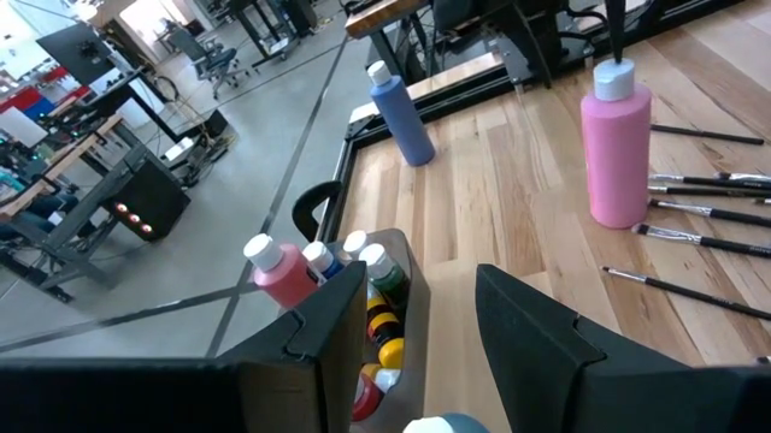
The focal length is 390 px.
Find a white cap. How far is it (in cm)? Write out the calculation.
Position in the image: (614, 73)
Edge pixels: (614, 61), (614, 100)
Span in pixels = 100 − 61 = 39 px
Physical span ≈ 2.9 cm
Depth = focal length × physical span ÷ span in pixels = 390 × 2.9 ÷ 39 = 29.0 cm
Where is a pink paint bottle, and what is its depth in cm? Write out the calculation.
Position in the image: (617, 106)
Edge pixels: (584, 143), (648, 143)
Span in pixels = 648 − 584 = 64 px
Physical span ≈ 5.1 cm
Depth = focal length × physical span ÷ span in pixels = 390 × 5.1 ÷ 64 = 31.1 cm
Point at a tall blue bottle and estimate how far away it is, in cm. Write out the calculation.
Position in the image: (389, 94)
Edge pixels: (375, 63), (423, 164)
Span in pixels = √((423 − 375)² + (164 − 63)²) = 112 px
Physical span ≈ 16.8 cm
Depth = focal length × physical span ÷ span in pixels = 390 × 16.8 ÷ 112 = 58.5 cm
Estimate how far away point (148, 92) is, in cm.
438.8
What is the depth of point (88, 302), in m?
2.92
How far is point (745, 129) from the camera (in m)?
0.40
